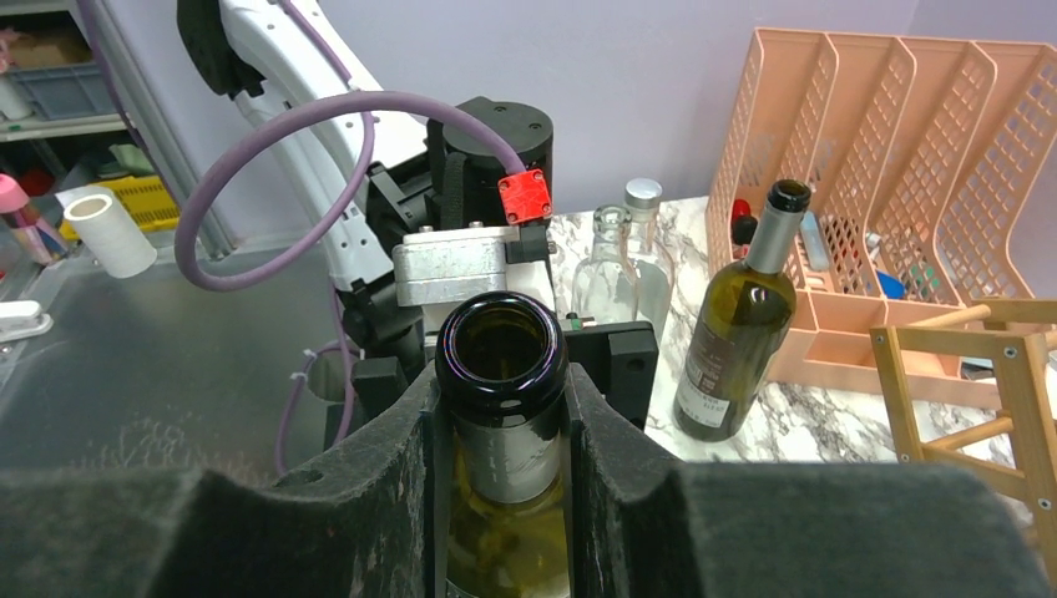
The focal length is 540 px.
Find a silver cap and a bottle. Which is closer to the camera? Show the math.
Silver cap: pixel (643, 187), depth ≈ 48.5 cm
Bottle: pixel (750, 295), depth ≈ 43.0 cm
Compare the depths: 43.0 < 48.5
Closer to the camera: bottle
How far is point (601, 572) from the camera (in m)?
0.066
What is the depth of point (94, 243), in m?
0.698
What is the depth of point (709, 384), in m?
0.496
